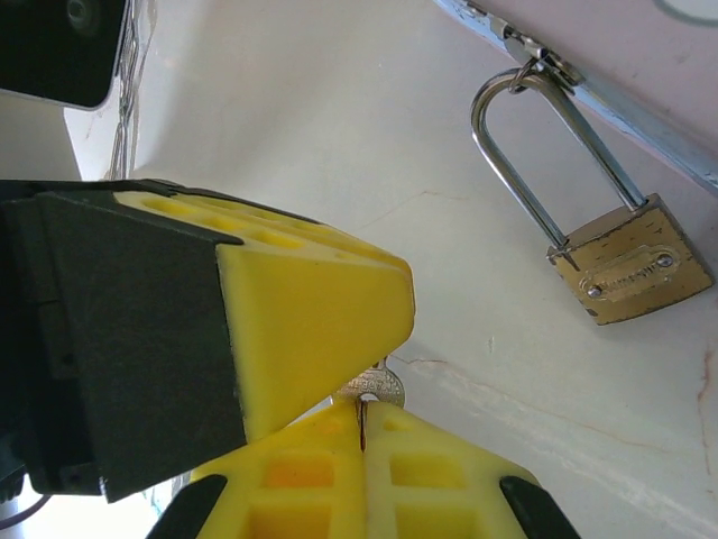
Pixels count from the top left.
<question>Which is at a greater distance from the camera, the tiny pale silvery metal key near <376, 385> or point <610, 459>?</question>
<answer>point <610, 459></answer>
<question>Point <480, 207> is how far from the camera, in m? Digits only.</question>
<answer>0.158</answer>
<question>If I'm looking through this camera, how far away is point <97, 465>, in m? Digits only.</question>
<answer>0.081</answer>
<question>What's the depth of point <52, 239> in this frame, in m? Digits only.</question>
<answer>0.075</answer>
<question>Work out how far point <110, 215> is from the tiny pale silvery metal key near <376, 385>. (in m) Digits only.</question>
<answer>0.059</answer>
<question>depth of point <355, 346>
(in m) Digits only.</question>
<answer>0.083</answer>
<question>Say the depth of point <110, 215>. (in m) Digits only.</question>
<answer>0.072</answer>
